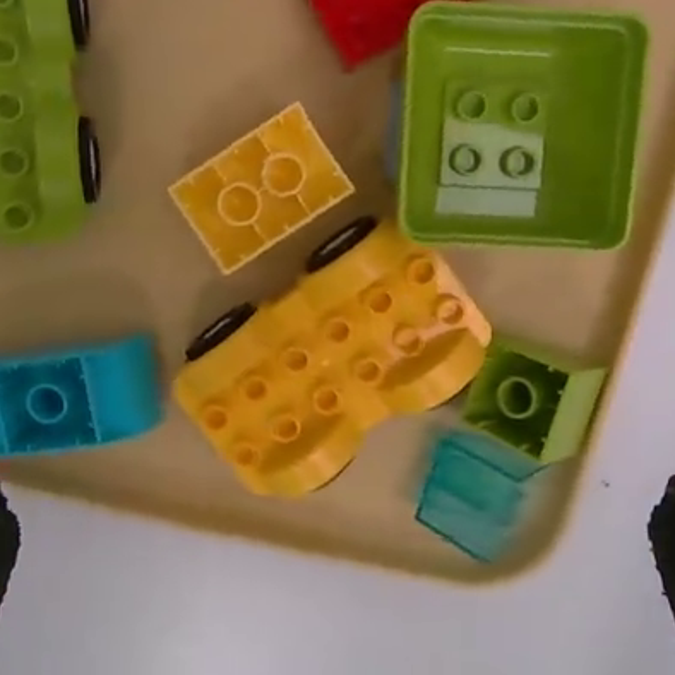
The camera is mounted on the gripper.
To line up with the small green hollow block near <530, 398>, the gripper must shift right.
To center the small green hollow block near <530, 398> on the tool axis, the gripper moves 69 millimetres right and 67 millimetres down.
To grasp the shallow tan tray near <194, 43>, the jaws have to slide left.
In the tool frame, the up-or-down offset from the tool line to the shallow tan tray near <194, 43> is 43 millimetres up.
